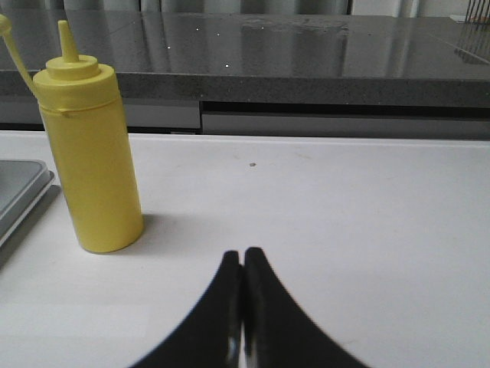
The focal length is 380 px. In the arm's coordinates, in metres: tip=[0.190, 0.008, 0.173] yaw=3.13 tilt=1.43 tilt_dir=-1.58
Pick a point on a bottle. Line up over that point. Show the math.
Bottle: pixel (92, 169)
Going straight down, the gripper lands: below the picture
Gap right in the picture ≈ -0.127 m
Gap up in the picture ≈ 0.183 m
Picture right, in the arm's axes = (cos(yaw), sin(yaw)) = (cos(3.13), sin(3.13)) = (-1.000, 0.012)
Picture up, in the arm's axes = (-sin(yaw), cos(yaw)) = (-0.012, -1.000)
Move = gap right × picture right + gap up × picture up = -0.127 × (-1.000, 0.012) + 0.183 × (-0.012, -1.000) = (0.125, -0.185) m
Goal = tip + move = (0.190, 0.008) + (0.125, -0.185) = (0.315, -0.177) m
Distance to move = √(0.125² + (-0.185)²) = 0.223 m
Already lined up (within 0.02 m)? 0.223 ≥ 0.02, so no
